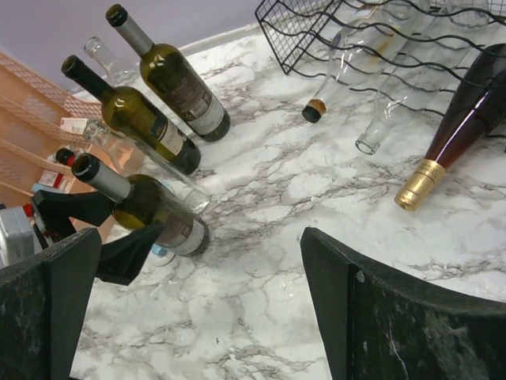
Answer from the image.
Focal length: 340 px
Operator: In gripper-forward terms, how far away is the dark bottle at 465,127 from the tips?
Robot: Roughly 23.9 cm.
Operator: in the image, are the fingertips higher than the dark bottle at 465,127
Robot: No.
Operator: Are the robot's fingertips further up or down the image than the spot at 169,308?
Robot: Up.
